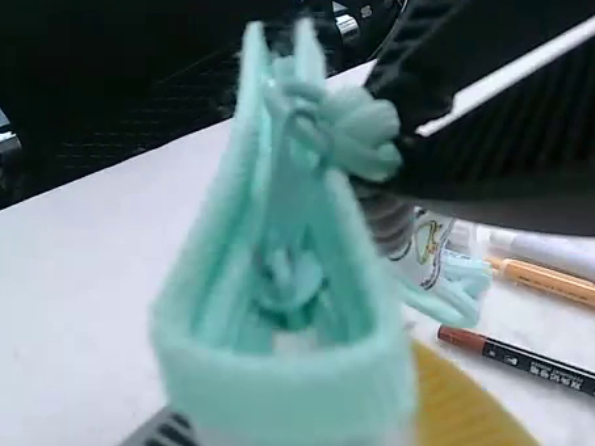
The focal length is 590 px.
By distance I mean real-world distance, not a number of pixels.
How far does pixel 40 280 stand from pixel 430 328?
0.917 ft

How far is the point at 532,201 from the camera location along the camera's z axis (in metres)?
0.076

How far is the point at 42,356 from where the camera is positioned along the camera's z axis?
37.7 cm

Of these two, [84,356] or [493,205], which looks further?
[84,356]

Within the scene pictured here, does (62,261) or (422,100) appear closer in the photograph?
(422,100)

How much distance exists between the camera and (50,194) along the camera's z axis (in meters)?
0.512

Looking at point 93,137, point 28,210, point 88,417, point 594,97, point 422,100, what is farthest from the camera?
point 93,137

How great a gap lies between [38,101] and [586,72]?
83.3 centimetres

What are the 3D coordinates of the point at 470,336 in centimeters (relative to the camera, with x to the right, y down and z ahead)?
(9.1, 6.0, 30.9)

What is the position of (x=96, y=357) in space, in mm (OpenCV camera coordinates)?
(-122, 82, 365)

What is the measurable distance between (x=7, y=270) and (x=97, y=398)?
16.4 cm

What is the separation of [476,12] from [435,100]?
0.019 m

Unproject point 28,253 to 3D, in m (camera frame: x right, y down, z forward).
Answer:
(-0.205, 0.024, 0.460)

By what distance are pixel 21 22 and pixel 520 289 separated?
2.179ft

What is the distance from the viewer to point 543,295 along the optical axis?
0.337 m

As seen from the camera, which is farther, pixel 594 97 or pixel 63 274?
pixel 63 274

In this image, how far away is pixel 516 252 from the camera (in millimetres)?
356

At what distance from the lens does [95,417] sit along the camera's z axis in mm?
332

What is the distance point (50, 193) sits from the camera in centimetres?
51.3

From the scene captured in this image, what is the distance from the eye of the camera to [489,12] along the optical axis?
4.23 inches

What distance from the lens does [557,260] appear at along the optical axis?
34.4 centimetres

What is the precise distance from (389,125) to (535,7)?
33 millimetres

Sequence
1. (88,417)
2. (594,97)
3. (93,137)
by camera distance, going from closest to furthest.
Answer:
(594,97)
(88,417)
(93,137)
